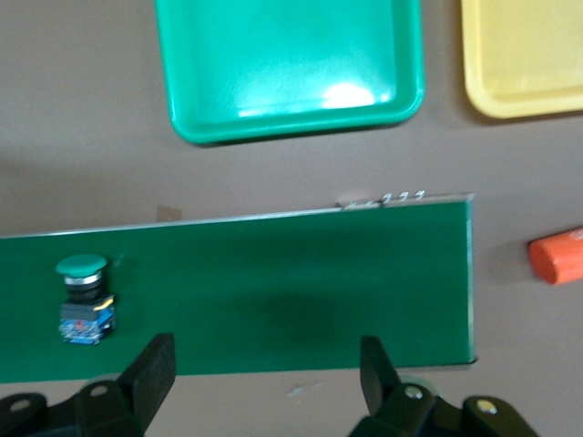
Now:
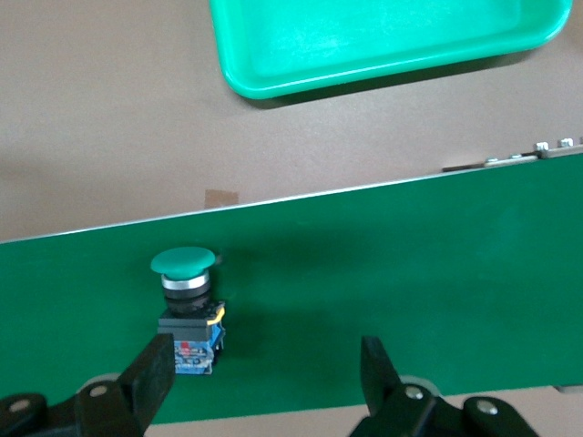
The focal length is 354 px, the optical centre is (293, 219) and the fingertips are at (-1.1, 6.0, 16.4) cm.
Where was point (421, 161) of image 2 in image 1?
[320, 195]
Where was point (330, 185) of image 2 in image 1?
[252, 208]
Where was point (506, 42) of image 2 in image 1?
[379, 115]
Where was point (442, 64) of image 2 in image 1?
[331, 128]
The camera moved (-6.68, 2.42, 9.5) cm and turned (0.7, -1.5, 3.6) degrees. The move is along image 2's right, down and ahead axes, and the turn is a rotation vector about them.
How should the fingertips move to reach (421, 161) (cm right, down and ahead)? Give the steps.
In image 1: (320, 195)
Lens distortion: small
With the camera's turn undone = (320, 195) rotated by (-0.7, 1.5, -3.6) degrees = (328, 197)
Disparity in x = 328 - 421 = -93 px
Pixels from centre = 328 - 293 = 35 px
Depth = (focal length × move right - pixels from centre × move ahead) / disparity = (354 × (-6.68) - 35 × 9.5) / (-93) = (-2364.72 - 332.5) / (-93) = -2697.22 / (-93) = 29.0 cm
Right of the camera = (x - centre x) × depth / focal length = (421 - 293) × 29.0 / 354 = 10.5 cm
Down from the camera = (y - centre y) × depth / focal length = (161 - 219) × 29.0 / 354 = -4.8 cm
Offset = (right, down, depth) - fingertips = (10.5, -4.8, 29.0) - (-1.1, 6.0, 16.4) = (11.6, -10.8, 12.6) cm
Between the fingers? no
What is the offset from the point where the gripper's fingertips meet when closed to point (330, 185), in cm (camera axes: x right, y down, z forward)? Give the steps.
In image 1: (252, 208)
Lens distortion: small
With the camera's turn undone = (252, 208) rotated by (-0.7, 1.5, -3.6) degrees = (261, 215)
Disparity in x = 261 - 330 = -69 px
Pixels from centre = 261 - 293 = -32 px
Depth = (focal length × move right - pixels from centre × move ahead) / disparity = (354 × (-6.68) - (-32) × 9.5) / (-69) = (-2364.72 - (-304)) / (-69) = -2060.72 / (-69) = 29.9 cm
Right of the camera = (x - centre x) × depth / focal length = (330 - 293) × 29.9 / 354 = 3.1 cm
Down from the camera = (y - centre y) × depth / focal length = (185 - 219) × 29.9 / 354 = -2.9 cm
Offset = (right, down, depth) - fingertips = (3.1, -2.9, 29.9) - (-1.1, 6.0, 16.4) = (4.2, -8.9, 13.5) cm
Between the fingers? no
